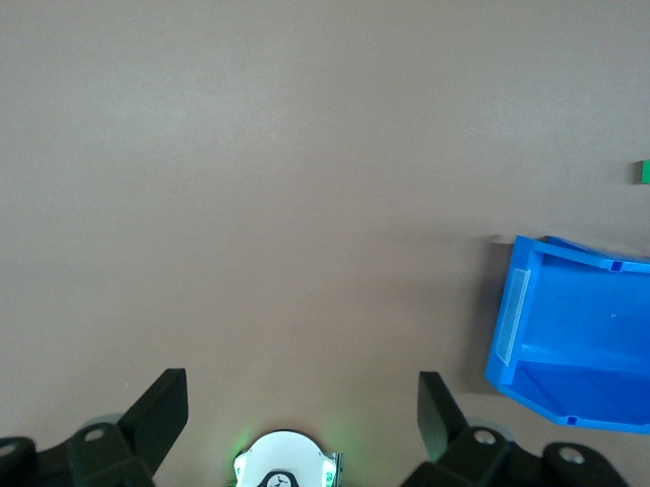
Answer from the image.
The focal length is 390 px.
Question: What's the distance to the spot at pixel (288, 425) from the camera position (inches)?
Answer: Somewhere near 27.6 in.

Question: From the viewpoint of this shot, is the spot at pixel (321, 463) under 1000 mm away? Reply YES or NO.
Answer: YES

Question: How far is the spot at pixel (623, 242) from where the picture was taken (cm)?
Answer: Roughly 62.1 cm from the viewpoint.

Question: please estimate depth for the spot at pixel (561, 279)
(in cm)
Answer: Depth: 63.1 cm.

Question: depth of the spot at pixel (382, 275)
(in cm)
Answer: I'd say 63.9 cm.

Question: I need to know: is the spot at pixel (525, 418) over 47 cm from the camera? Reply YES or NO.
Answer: YES

